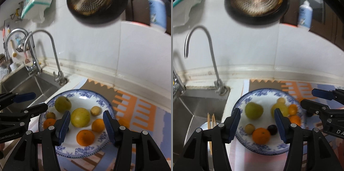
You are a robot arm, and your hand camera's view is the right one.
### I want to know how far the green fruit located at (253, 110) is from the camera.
Roughly 18.8 cm

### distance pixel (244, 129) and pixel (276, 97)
Roughly 14.9 cm

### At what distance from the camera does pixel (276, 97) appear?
Roughly 27.0 cm

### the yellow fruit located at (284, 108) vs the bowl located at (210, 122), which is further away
The bowl

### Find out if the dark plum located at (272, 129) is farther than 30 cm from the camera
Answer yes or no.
No

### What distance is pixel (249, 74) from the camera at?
Roughly 35.7 cm

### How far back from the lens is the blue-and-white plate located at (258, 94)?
Roughly 27.6 cm

